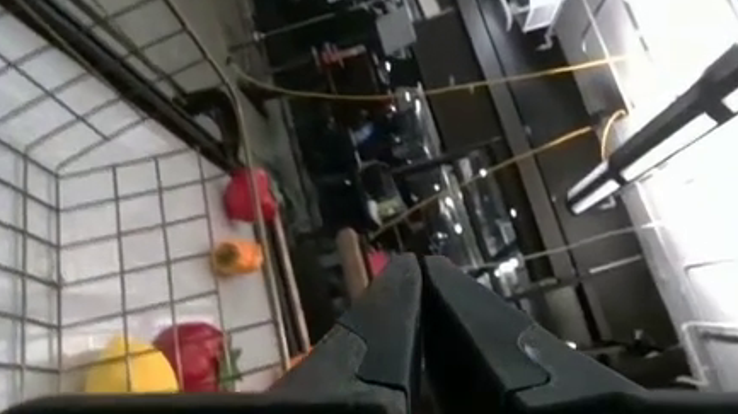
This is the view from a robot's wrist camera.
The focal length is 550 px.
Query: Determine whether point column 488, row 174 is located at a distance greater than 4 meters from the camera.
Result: Yes
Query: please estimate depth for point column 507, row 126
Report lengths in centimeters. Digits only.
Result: 496.1
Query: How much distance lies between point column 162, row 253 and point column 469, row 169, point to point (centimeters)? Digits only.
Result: 451.6
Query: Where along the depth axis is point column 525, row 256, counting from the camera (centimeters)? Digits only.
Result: 473.6
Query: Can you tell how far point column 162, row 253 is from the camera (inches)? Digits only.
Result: 19.4
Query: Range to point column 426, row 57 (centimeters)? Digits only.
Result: 511.6
